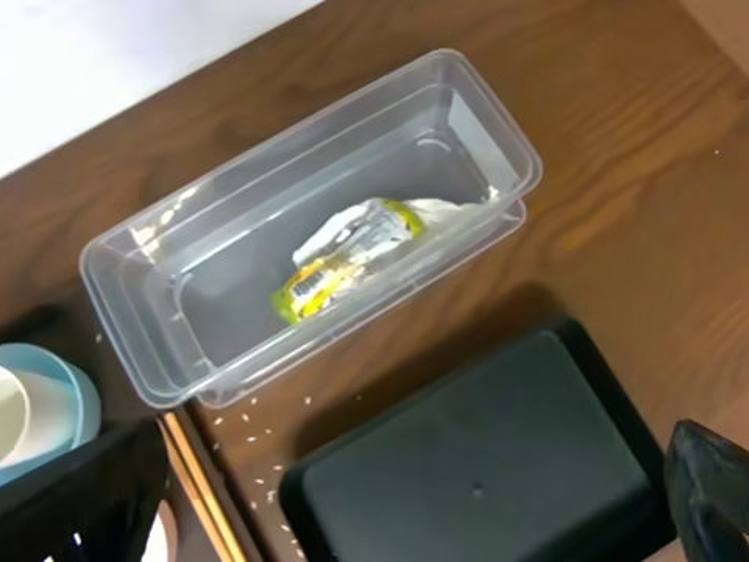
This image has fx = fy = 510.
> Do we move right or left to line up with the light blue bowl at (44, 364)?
I'm going with left.
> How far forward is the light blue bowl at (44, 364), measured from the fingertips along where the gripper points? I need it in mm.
Close to 254 mm.
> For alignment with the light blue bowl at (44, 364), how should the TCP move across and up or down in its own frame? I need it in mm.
Move the gripper 286 mm left and 152 mm down.
